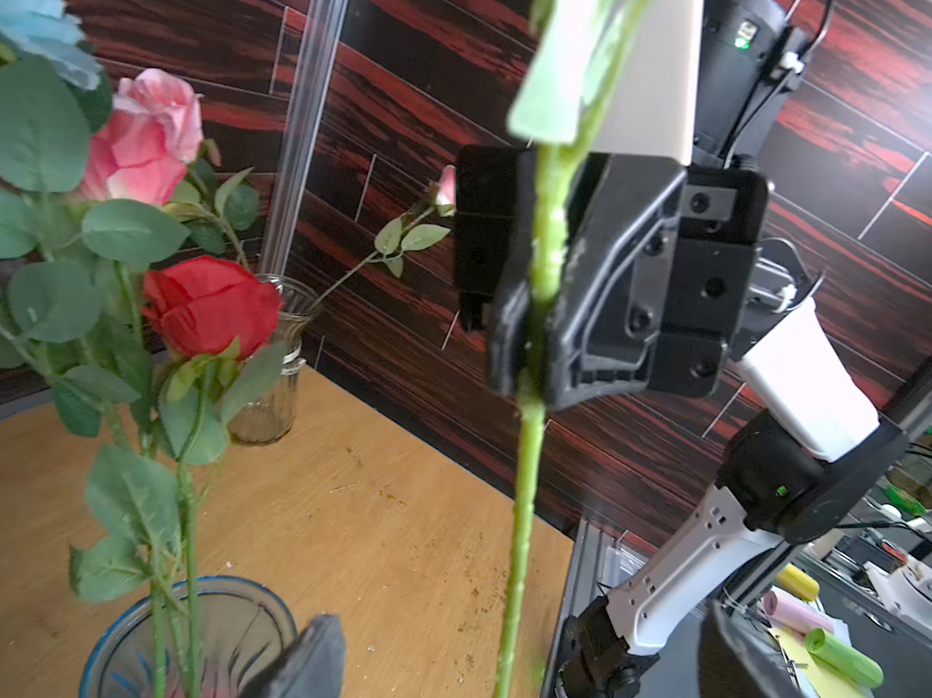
Question: Moving the vase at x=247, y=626 which way, right or left, would make it less off-centre in the picture? Format: JSON
Answer: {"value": "right"}

Question: Would the vase have to move rightward in the picture to reach its centre? Format: JSON
Answer: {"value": "yes"}

